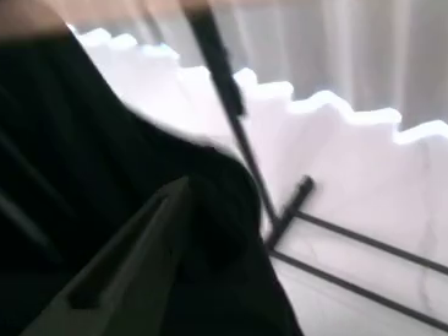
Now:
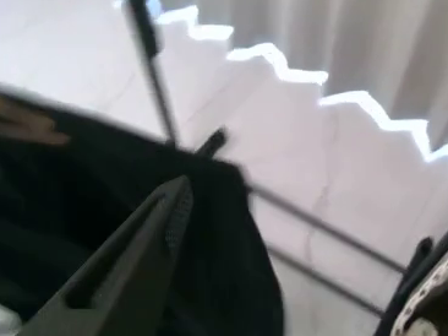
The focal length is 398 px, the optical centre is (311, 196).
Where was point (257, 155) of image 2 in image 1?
[347, 199]
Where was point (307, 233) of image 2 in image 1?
[420, 276]
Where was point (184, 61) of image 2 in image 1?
[256, 118]
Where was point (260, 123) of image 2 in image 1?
[342, 167]
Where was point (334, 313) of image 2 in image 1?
out of view
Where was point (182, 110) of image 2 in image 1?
[263, 167]
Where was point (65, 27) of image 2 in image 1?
[143, 108]
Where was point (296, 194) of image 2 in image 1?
[396, 237]
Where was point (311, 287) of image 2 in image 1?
out of view
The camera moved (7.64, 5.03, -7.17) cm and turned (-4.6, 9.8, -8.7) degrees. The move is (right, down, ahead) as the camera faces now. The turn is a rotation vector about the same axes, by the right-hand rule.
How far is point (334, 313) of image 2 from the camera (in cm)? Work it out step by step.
In image 1: out of view, so can't triangulate
Estimated depth ≈ 101.2 cm
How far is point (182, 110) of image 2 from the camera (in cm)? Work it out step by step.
In image 1: (263, 167)
Lens distortion: small
Without the rotation = (263, 167) rotated by (4.6, -9.8, 8.7) degrees = (199, 120)
Shift in x = 199 - 182 = 17 px
Pixels from centre = 199 - 311 = -112 px
Depth = (focal length × move right - pixels from centre × move ahead) / shift = (398 × 7.64 - (-112) × (-7.17)) / 17 = (3040.72 - 803.04) / 17 = 2237.68 / 17 = 131.6 cm
